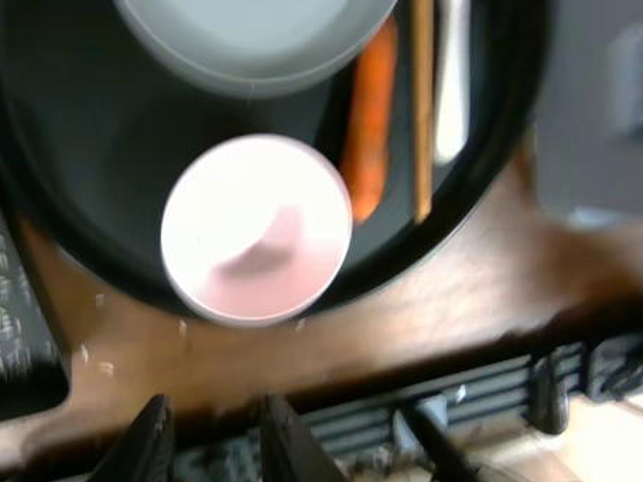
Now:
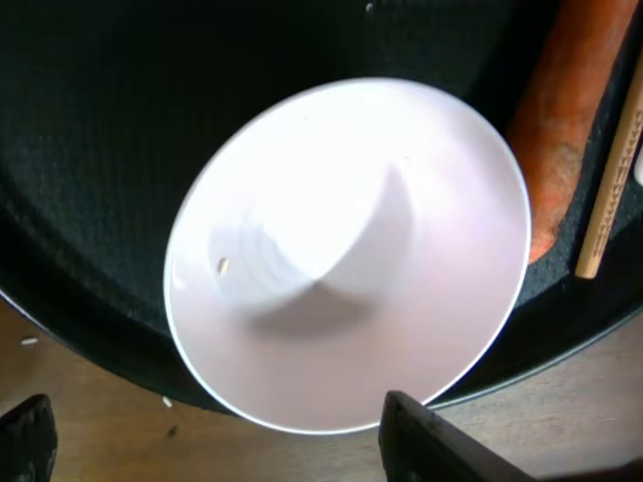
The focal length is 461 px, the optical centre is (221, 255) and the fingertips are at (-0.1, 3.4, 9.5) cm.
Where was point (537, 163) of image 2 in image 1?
[357, 158]
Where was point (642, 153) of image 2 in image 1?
[433, 138]
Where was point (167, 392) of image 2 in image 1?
[179, 318]
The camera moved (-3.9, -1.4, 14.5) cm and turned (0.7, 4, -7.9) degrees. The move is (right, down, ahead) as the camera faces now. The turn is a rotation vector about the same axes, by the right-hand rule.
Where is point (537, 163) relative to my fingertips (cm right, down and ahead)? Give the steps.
In image 1: (357, 158)
Lens distortion: small
Without the rotation = (357, 158) rotated by (-0.7, -4, 7.9) degrees = (334, 183)
Shift in x = 334 - 537 = -203 px
Pixels from centre = 334 - 221 = 113 px
Depth = (focal length × move right - pixels from centre × move ahead) / shift = (461 × (-3.9) - 113 × 14.5) / (-203) = (-1797.9 - 1638.5) / (-203) = -3436.4 / (-203) = 16.9 cm
Right of the camera ≈ 11.8 cm
Down from the camera ≈ -3.4 cm
From the fingertips = (right, down, depth) - fingertips = (11.8, -3.4, 16.9) - (-0.1, 3.4, 9.5) = (11.9, -6.8, 7.4) cm
Between the fingers? no
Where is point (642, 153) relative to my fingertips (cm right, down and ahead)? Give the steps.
In image 1: (433, 138)
Lens distortion: small
Without the rotation = (433, 138) rotated by (-0.7, -4, 7.9) degrees = (408, 174)
Shift in x = 408 - 642 = -234 px
Pixels from centre = 408 - 221 = 187 px
Depth = (focal length × move right - pixels from centre × move ahead) / shift = (461 × (-3.9) - 187 × 14.5) / (-234) = (-1797.9 - 2711.5) / (-234) = -4509.4 / (-234) = 19.3 cm
Right of the camera ≈ 17.9 cm
Down from the camera ≈ -4.3 cm
From the fingertips = (right, down, depth) - fingertips = (17.9, -4.3, 19.3) - (-0.1, 3.4, 9.5) = (18.0, -7.7, 9.8) cm
Between the fingers? no
